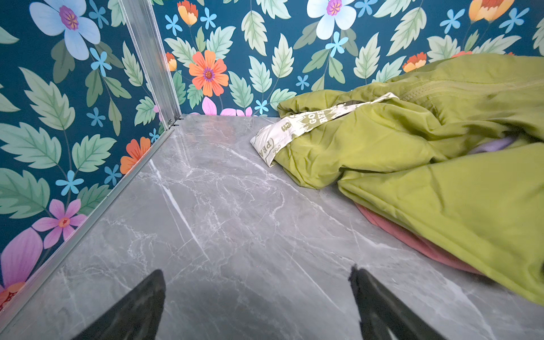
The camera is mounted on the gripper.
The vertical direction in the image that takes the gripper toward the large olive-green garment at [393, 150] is up.
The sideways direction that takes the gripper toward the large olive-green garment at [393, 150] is right.
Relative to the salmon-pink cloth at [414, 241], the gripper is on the left.
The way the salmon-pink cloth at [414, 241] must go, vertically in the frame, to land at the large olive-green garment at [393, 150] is up.
